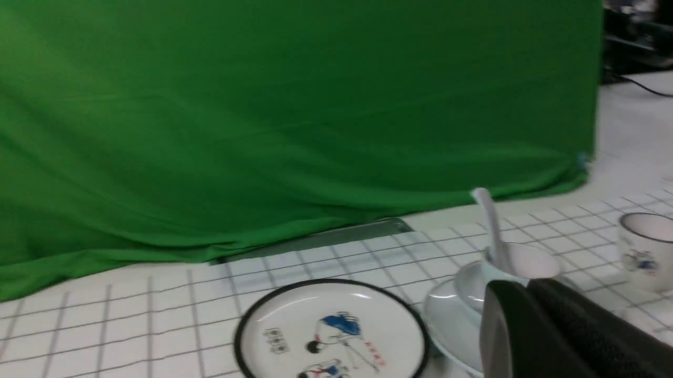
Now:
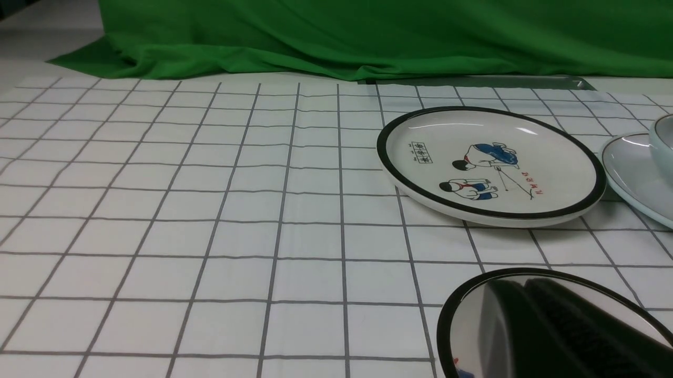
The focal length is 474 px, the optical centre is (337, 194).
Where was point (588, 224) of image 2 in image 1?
out of view
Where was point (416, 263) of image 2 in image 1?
out of view
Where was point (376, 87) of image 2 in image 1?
[227, 266]
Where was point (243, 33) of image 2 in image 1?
[84, 237]
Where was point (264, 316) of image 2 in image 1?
out of view
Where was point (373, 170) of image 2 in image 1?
[235, 372]
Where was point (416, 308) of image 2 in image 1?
out of view
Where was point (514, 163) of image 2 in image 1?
[357, 333]
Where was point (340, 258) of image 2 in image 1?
out of view
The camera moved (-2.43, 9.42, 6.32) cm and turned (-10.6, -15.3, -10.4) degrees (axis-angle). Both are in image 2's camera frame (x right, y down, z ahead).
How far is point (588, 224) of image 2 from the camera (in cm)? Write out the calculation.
Same point in image 1: out of view, so can't triangulate
Estimated depth ~ 37.0 cm
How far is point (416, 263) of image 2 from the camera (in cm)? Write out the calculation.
Same point in image 1: out of view, so can't triangulate
Estimated depth ~ 32.6 cm
